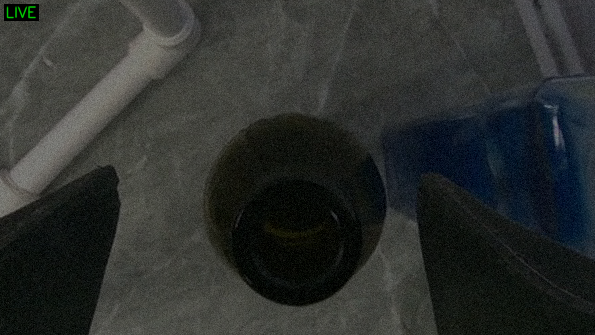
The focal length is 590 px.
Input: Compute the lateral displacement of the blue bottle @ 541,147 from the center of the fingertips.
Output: 0.072 m to the right.
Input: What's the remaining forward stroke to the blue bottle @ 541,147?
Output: About 0.009 m, forward only.
